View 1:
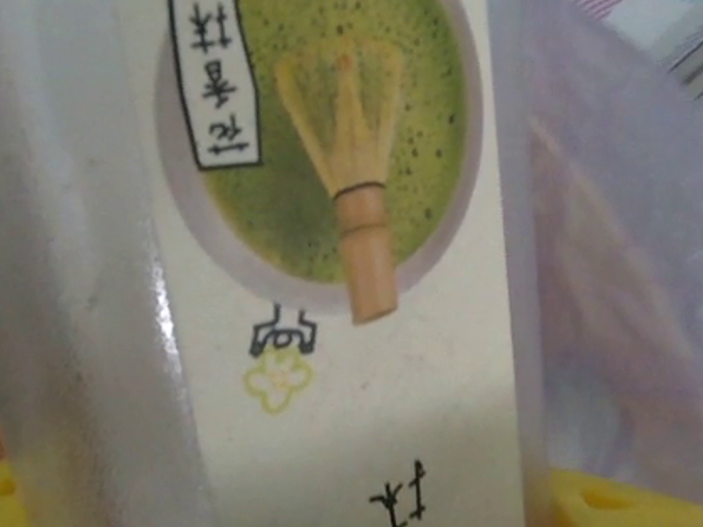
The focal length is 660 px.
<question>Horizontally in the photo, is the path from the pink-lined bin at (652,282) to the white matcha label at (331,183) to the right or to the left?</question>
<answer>left</answer>
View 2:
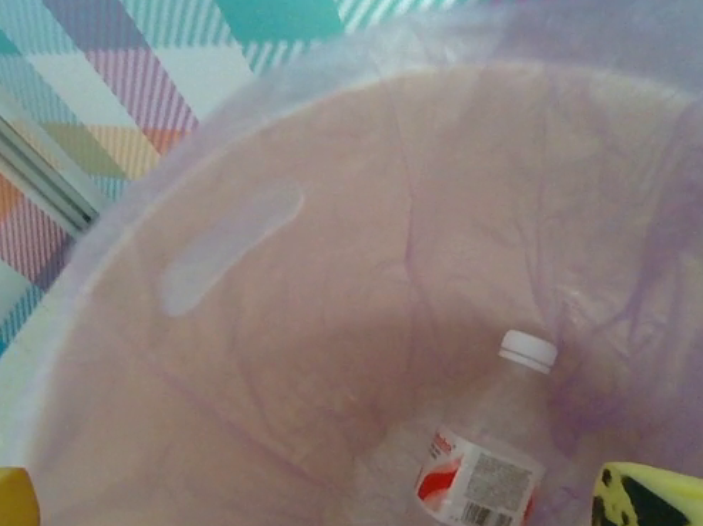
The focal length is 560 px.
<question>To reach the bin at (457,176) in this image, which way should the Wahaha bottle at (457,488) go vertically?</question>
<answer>up</answer>
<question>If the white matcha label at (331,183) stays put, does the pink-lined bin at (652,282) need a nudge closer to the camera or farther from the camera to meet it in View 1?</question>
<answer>closer</answer>
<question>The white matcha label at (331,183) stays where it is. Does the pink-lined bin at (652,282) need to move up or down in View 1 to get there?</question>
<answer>up</answer>
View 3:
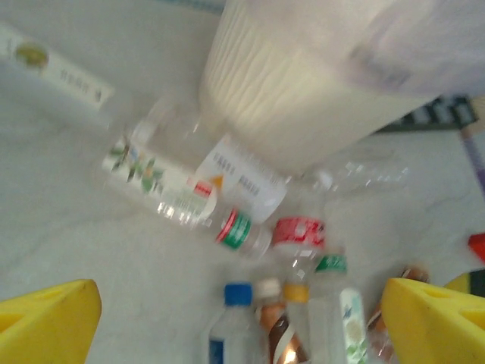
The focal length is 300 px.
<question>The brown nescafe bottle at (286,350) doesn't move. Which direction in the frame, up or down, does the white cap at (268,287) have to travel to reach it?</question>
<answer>down</answer>
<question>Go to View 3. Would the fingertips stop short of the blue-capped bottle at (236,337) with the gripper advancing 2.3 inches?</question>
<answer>yes</answer>
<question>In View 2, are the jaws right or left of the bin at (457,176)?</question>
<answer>left</answer>
